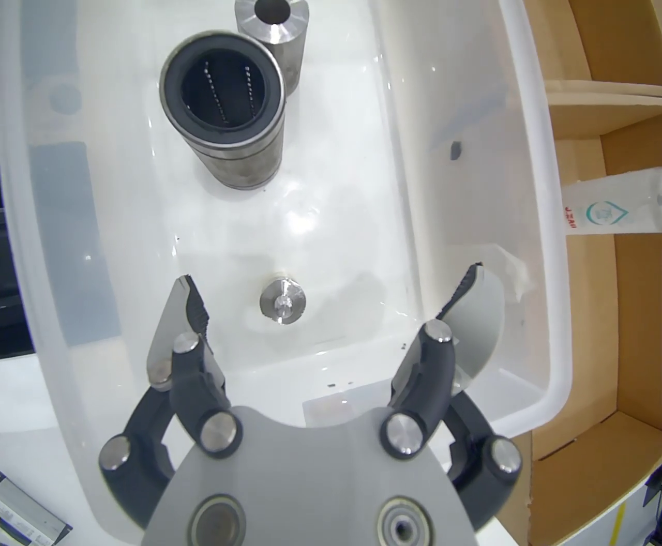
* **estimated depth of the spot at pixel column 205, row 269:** 16.9 centimeters
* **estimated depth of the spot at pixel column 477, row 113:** 11.5 centimeters
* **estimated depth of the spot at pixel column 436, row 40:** 12.9 centimeters
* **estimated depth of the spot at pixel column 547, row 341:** 10.2 centimeters
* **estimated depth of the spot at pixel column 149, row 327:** 16.5 centimeters
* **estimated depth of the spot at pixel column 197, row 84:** 10.8 centimeters
